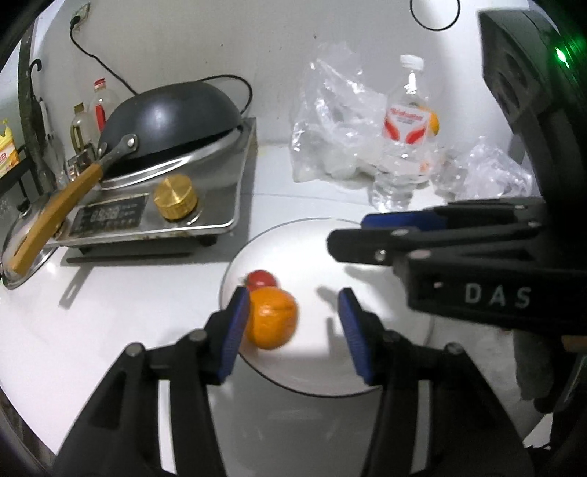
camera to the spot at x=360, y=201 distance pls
32.9 cm.
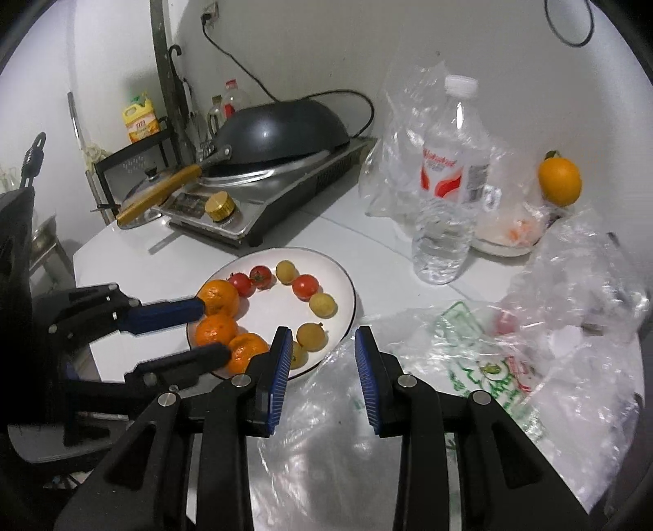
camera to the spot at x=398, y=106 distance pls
25.6 cm.
